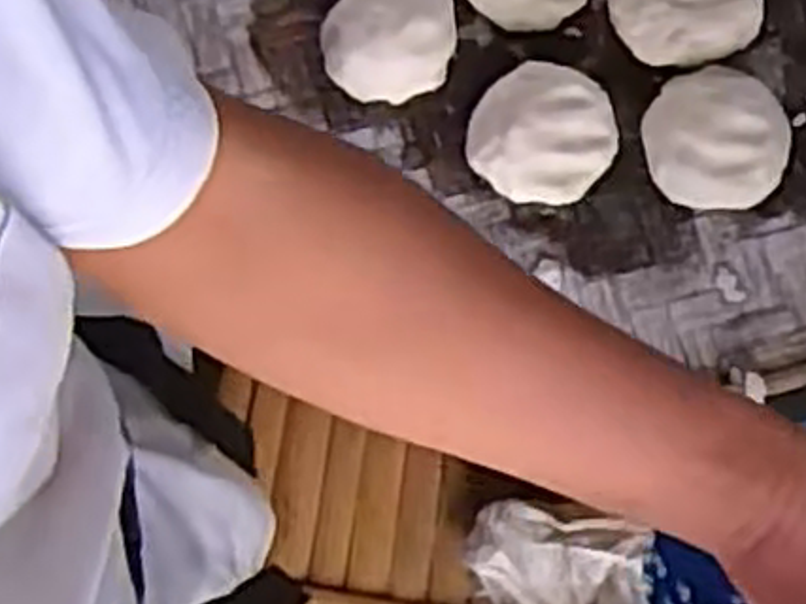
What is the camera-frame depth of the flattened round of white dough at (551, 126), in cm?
84.5
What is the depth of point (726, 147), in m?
0.834
